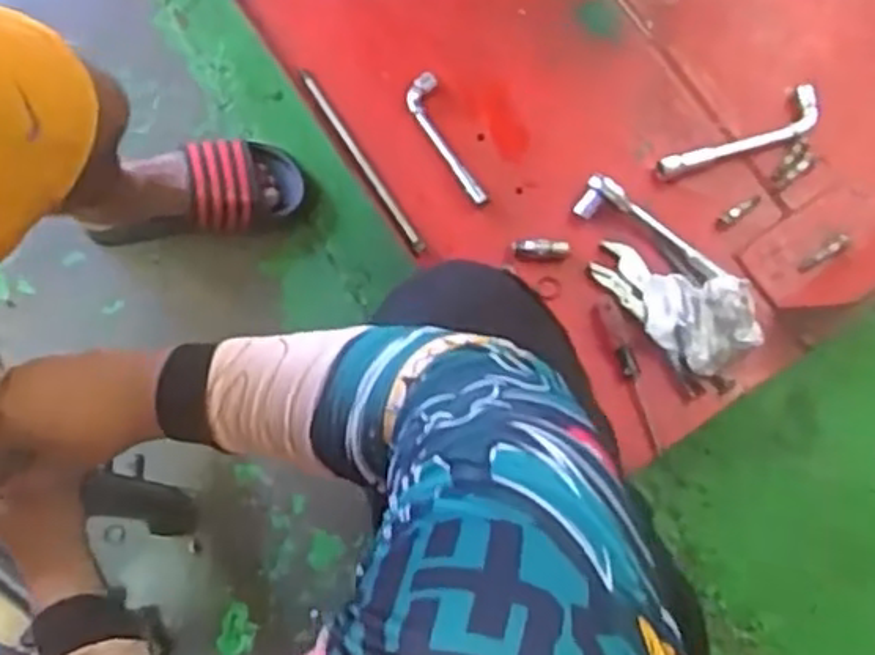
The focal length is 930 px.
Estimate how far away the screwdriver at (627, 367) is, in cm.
93.5
